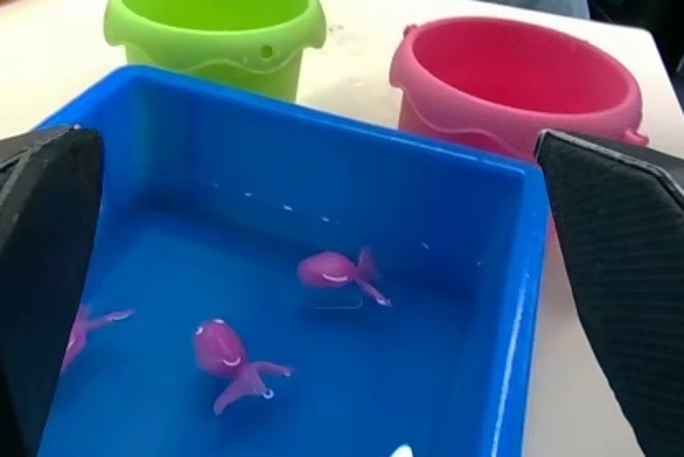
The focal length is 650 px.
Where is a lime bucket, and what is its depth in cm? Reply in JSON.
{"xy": [238, 47], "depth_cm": 31.9}
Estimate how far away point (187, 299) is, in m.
0.288
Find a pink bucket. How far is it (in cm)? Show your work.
Pixel: (468, 104)
Edge pixels: (394, 59), (639, 120)
Apparent size = sqrt((639 - 394)**2 + (120 - 59)**2) = 252 px
Actual size ~ 11.3 cm
Depth = focal length * actual size / apparent size = 650 * 11.3 / 252 = 29.1 cm
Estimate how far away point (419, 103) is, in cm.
29.9
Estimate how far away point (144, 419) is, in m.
0.236
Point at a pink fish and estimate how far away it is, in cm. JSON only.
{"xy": [218, 347], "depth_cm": 24.3}
